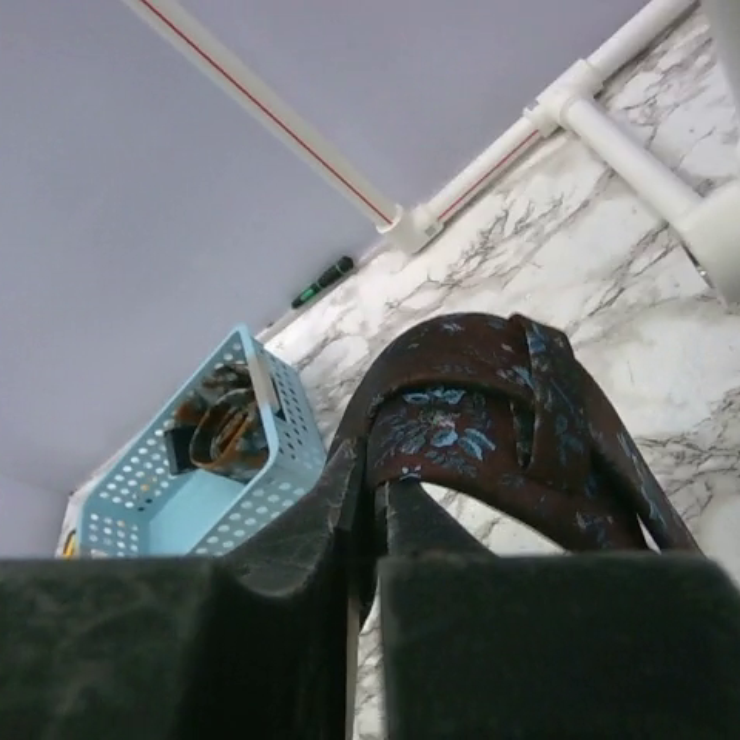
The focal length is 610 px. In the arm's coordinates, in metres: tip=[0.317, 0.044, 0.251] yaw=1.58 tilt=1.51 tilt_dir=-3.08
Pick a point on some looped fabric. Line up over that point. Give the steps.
Looped fabric: at (480, 404)
Spot straight below the gripper: (377, 453)
Gap right in the picture ≈ 0.032 m
Gap up in the picture ≈ 0.001 m
Picture right, in the arm's axes = (cos(yaw), sin(yaw)) = (cos(1.58), sin(1.58)) = (-0.009, 1.000)
Picture up, in the arm's axes = (-sin(yaw), cos(yaw)) = (-1.000, -0.009)
Move = gap right × picture right + gap up × picture up = 0.032 × (-0.009, 1.000) + 0.001 × (-1.000, -0.009) = (-0.001, 0.032) m
New position = tip + move = (0.317, 0.044) + (-0.001, 0.032) = (0.316, 0.076) m
Distance to move = √((-0.001)² + 0.032²) = 0.032 m
Lined up already (within 0.02 m)? 0.032 ≥ 0.02, so no
